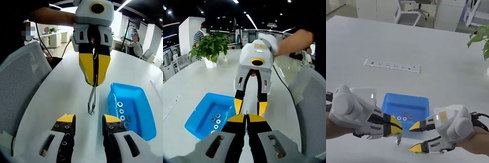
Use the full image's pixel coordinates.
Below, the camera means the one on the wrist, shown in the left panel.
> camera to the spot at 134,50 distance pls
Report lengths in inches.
It's roughly 62.6 in from the lens.
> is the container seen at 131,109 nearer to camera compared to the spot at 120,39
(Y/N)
Y
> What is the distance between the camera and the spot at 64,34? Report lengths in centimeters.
It's about 332.6 cm away.
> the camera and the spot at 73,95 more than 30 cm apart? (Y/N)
N
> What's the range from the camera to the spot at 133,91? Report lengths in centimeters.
I'd estimate 18.5 cm.
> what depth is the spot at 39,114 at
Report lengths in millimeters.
The spot at 39,114 sits about 158 mm away.
